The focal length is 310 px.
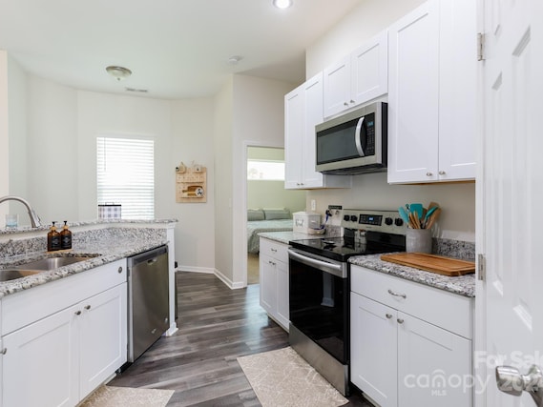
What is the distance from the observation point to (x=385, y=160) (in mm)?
2042

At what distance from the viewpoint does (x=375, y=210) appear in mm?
2489

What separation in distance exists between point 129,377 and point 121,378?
2.0 inches

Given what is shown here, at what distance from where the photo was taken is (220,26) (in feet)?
10.1

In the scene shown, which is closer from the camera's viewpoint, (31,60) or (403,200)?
(403,200)

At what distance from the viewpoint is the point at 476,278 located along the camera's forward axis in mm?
1068

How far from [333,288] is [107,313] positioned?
4.87 feet

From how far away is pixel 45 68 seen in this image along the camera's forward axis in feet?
13.0

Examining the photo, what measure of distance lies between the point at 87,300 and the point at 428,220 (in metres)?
2.13

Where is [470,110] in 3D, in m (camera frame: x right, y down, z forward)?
(0.97, -0.45, 1.52)

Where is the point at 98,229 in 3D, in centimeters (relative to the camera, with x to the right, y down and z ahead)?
(-155, 23, 276)

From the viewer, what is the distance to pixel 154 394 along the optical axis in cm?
198

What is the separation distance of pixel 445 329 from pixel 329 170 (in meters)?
1.45

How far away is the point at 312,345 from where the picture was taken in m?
2.28

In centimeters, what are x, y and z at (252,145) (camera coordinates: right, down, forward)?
(-27, -83, 440)

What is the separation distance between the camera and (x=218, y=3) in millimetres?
2698

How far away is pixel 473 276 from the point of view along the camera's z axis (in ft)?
4.73

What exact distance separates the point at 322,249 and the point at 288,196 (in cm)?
638

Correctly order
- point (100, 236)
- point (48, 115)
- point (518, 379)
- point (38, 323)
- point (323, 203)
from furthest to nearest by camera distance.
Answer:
point (48, 115), point (323, 203), point (100, 236), point (38, 323), point (518, 379)

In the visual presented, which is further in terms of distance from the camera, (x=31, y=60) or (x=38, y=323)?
(x=31, y=60)

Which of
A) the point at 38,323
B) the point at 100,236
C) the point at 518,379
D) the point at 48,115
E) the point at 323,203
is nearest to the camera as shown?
the point at 518,379

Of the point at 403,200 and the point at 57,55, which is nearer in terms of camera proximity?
the point at 403,200

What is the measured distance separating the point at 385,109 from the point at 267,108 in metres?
2.73
